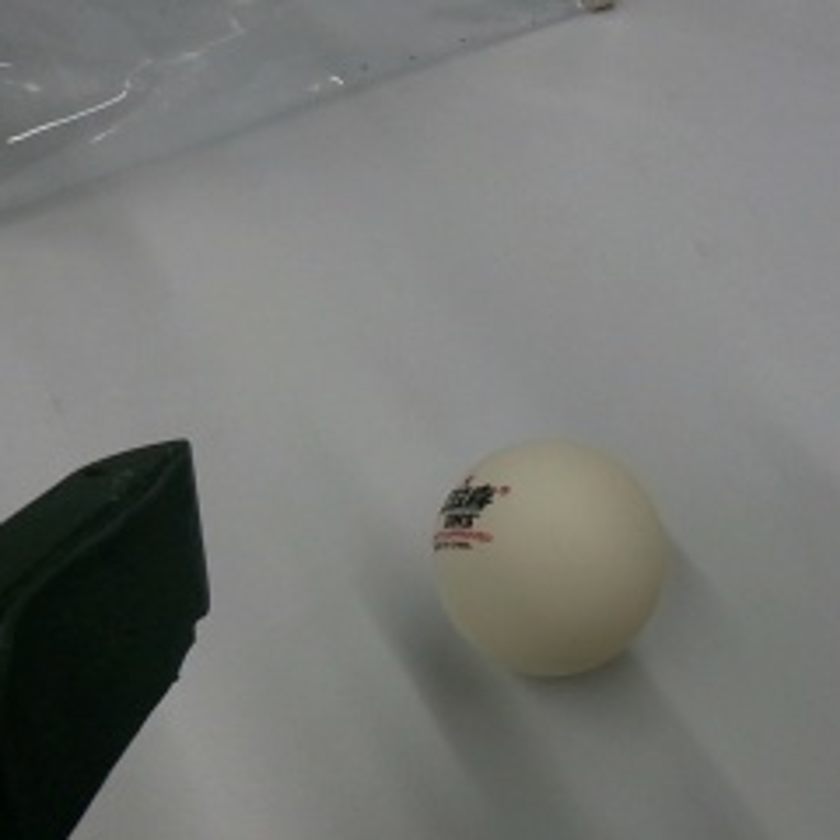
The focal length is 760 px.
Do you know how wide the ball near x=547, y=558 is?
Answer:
about 37 mm
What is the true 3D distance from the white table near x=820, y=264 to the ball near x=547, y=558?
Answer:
about 125 mm
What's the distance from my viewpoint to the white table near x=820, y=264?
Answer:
about 194 mm
